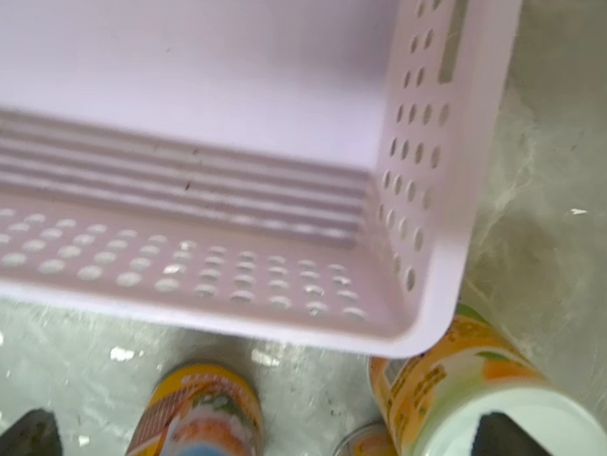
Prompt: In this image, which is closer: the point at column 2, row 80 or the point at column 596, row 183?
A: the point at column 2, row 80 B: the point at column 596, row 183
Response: A

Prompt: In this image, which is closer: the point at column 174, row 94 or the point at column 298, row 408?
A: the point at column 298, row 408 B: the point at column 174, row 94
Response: B

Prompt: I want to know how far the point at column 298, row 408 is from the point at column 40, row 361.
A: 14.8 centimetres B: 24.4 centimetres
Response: A

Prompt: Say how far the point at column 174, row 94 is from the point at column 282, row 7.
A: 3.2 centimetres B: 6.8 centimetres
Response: B

